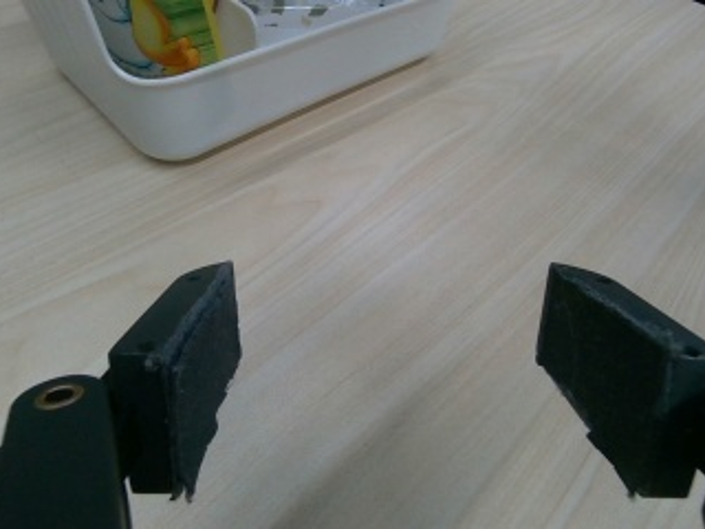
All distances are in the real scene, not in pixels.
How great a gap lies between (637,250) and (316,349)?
16.7 centimetres

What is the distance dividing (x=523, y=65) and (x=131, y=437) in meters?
0.348

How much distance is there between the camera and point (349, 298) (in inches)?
7.74

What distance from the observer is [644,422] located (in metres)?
0.073

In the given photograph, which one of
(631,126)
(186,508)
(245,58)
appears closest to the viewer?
(186,508)

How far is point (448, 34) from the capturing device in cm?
35.0

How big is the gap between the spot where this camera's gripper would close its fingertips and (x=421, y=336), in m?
0.082

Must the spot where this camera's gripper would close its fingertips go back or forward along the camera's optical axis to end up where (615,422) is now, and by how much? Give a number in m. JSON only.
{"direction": "back", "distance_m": 0.033}

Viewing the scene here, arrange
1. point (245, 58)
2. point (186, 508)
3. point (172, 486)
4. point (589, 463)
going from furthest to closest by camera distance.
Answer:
point (245, 58)
point (589, 463)
point (186, 508)
point (172, 486)

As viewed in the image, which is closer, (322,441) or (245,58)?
(322,441)

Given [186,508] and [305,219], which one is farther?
[305,219]

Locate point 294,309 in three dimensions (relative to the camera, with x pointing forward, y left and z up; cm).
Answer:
(19.0, 2.3, -1.8)

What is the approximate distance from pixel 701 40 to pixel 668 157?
19.0cm

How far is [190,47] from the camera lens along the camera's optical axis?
0.199m

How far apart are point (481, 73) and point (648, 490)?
299 millimetres

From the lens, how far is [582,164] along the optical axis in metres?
0.271

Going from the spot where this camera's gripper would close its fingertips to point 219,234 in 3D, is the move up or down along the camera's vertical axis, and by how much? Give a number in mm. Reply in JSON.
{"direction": "up", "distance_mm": 20}

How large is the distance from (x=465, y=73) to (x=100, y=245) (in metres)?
0.249

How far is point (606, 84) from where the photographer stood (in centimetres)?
33.1

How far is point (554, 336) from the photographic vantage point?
0.317 ft

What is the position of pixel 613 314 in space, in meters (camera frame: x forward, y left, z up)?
(0.080, -0.044, -0.008)

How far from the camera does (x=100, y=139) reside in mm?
238

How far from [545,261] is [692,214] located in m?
0.101

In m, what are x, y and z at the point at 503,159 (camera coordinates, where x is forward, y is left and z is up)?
(0.265, -0.084, 0.058)

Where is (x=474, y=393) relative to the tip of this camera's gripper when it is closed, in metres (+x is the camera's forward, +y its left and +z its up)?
(0.064, -0.036, -0.041)

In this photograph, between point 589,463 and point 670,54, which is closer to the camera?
point 589,463

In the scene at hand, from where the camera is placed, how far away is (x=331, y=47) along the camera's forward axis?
0.241 m
